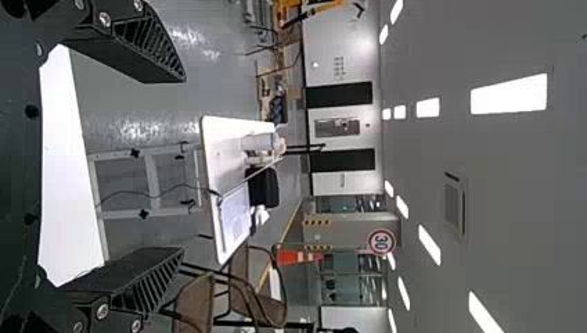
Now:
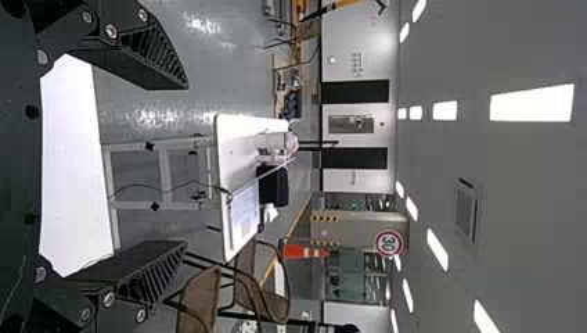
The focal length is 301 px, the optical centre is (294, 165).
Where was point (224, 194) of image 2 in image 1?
[214, 196]
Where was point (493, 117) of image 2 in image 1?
[474, 111]
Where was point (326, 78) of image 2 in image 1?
[310, 83]
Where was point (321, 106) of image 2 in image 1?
[307, 110]
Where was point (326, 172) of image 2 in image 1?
[315, 176]
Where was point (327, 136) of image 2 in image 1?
[314, 140]
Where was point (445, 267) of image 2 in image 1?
[438, 261]
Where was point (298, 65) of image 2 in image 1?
[281, 71]
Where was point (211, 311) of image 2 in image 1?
[207, 319]
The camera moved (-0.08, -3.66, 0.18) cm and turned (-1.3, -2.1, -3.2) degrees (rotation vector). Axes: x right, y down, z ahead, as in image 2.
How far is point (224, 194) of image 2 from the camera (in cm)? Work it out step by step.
In image 1: (214, 196)
Lens distortion: small
Without the rotation = (214, 196) rotated by (1.3, 2.1, 3.2) degrees = (224, 185)
Disparity in y = 185 - 194 = -9 px, too small to triangulate
Depth by eye ≈ 119.6 cm
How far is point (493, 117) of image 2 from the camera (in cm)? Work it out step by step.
In image 1: (474, 111)
Lens distortion: small
Without the rotation = (474, 111) rotated by (1.3, 2.1, 3.2) degrees = (493, 113)
Disparity in y = 113 - 117 = -4 px, too small to triangulate
Depth by eye ≈ 317.5 cm
